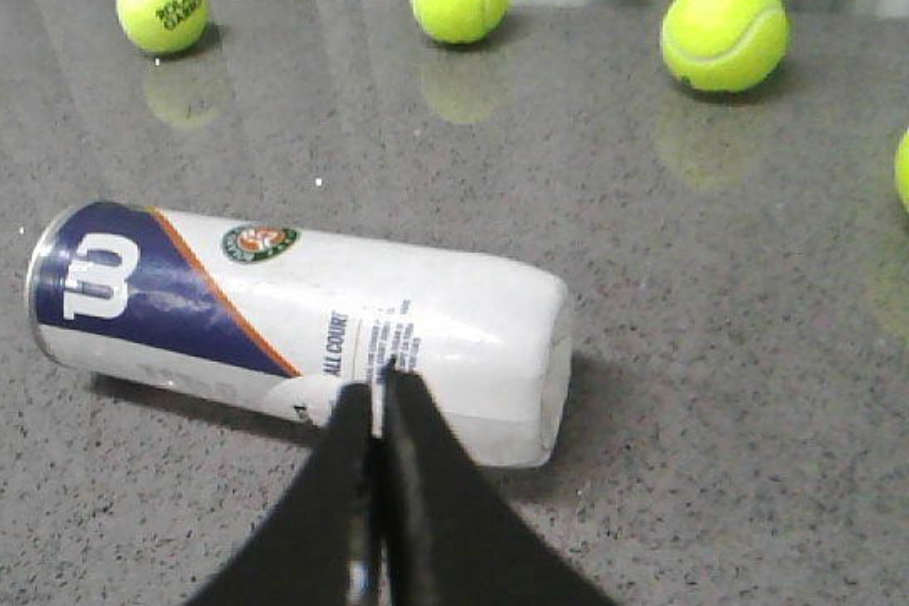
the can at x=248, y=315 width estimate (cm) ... 7.1
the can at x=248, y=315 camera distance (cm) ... 29.9
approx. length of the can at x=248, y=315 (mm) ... 214
